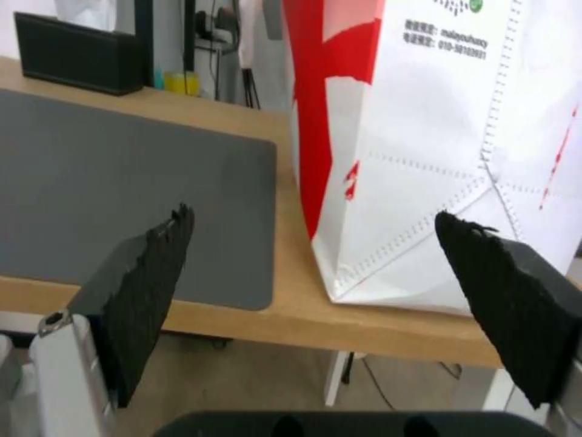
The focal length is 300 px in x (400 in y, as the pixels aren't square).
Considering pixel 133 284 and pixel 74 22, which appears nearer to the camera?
pixel 133 284

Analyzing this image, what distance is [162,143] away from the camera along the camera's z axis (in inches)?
18.60

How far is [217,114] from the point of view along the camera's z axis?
695 mm

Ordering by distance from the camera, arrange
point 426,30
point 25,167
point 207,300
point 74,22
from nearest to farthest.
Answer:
1. point 426,30
2. point 207,300
3. point 25,167
4. point 74,22

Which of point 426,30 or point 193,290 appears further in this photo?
point 193,290

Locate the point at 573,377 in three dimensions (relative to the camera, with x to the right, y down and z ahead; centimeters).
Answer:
(6.9, 2.9, 7.1)

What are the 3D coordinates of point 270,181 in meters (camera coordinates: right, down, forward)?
(-0.030, -0.040, 0.437)

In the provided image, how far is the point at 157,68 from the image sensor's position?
1.08m

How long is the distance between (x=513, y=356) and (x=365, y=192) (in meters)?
0.15

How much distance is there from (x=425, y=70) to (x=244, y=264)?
18.8 centimetres

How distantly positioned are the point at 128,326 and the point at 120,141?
16.96 inches

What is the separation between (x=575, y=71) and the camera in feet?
0.65

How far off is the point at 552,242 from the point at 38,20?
34.52 inches

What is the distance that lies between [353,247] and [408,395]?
3.870ft

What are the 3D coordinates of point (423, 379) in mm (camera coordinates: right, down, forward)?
(584, 536, 1274)

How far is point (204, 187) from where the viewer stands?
0.39m

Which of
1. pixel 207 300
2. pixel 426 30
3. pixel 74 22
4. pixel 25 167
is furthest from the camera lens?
pixel 74 22

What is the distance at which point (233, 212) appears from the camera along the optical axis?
0.34 metres

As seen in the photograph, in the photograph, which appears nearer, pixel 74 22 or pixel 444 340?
pixel 444 340

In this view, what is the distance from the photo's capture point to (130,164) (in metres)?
0.39

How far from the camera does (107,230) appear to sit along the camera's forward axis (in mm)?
284

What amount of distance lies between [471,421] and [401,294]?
200 mm

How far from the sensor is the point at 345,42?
0.702ft
